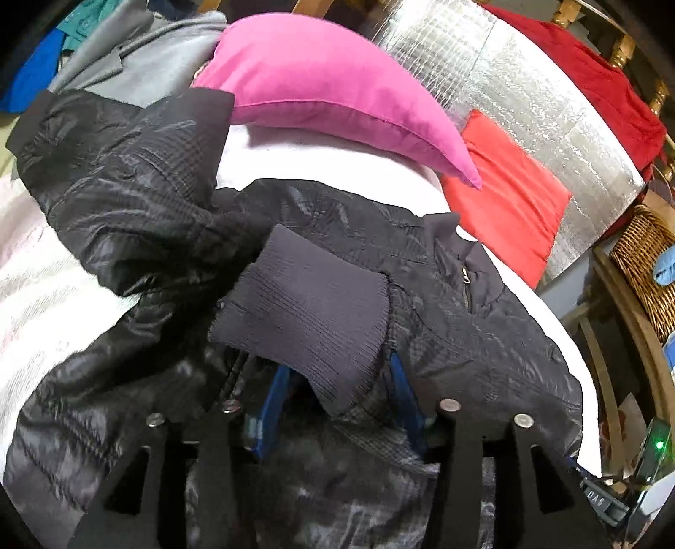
Input: How far is it from the point at column 397, row 243 over to the point at column 255, row 144? (in cm)
Output: 21 centimeters
Input: In this picture, how far from the camera is the pink pillow located at column 321, row 80? (in cm)
It may not be in the frame, in which case answer "can't see it".
Output: 18 centimeters
Input: what is distance of the point at column 551, row 305 to the camera
(in cm)
Output: 81 centimeters
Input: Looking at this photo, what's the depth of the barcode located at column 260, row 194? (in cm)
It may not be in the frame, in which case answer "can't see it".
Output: can't see it
